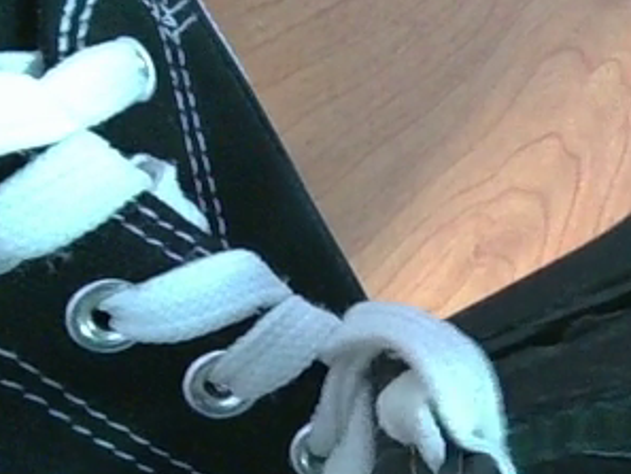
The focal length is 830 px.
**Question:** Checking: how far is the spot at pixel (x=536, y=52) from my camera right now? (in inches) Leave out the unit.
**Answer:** 10.3

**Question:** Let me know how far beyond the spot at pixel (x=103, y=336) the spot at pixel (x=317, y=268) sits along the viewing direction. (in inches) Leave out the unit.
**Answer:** 1.7

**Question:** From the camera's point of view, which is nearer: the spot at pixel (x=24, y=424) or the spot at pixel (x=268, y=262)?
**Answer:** spot at pixel (x=24, y=424)

